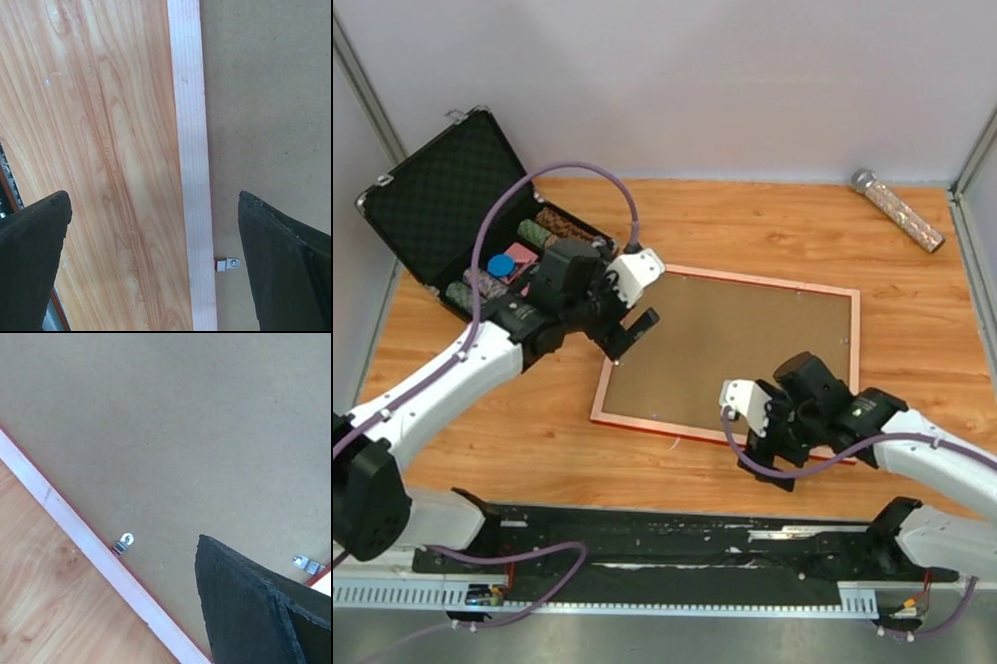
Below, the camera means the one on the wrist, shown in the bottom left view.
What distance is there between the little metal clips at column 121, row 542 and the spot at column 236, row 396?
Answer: 13.0 centimetres or so.
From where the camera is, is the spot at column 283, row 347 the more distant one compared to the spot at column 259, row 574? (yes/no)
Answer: Yes
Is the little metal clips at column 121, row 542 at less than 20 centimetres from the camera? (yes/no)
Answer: No
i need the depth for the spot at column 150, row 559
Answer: Approximately 30.2 centimetres.
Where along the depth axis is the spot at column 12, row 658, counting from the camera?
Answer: Close to 30.7 centimetres.
